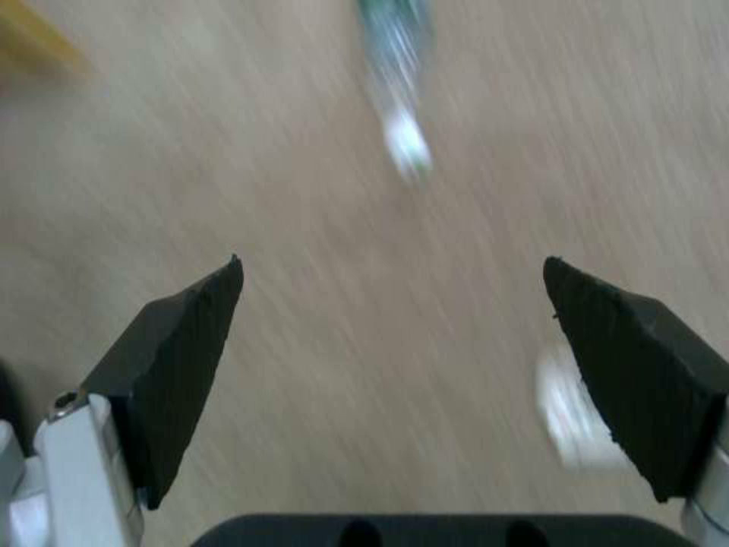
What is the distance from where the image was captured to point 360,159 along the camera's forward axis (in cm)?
36.7

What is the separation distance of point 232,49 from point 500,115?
30.8 cm

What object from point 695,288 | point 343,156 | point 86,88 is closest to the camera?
point 695,288

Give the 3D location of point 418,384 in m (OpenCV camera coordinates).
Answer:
(0.044, 0.074, 0.324)

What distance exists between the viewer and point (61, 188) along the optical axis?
1.558 ft

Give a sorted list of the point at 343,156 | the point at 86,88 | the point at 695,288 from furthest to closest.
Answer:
the point at 86,88, the point at 343,156, the point at 695,288

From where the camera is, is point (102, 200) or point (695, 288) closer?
point (695, 288)

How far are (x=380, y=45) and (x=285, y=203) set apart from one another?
0.510 feet

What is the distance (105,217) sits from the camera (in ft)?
1.472

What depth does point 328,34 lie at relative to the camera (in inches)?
15.69

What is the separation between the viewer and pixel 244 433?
36.3cm

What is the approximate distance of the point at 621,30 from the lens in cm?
31.7

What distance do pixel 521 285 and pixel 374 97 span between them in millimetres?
196

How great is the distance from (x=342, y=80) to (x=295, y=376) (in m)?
0.231

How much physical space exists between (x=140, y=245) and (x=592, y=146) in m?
0.473

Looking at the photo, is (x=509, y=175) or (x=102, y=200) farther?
(x=102, y=200)

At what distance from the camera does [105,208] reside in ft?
1.480

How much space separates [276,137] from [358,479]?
0.890 feet

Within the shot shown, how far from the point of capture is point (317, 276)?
0.362m

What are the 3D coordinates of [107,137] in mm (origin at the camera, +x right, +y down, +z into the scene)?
(-331, -128, 467)

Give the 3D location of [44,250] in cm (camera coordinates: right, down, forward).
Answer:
(-41.0, -2.0, 46.6)

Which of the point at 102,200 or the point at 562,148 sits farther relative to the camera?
the point at 102,200

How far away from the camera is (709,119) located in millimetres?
289
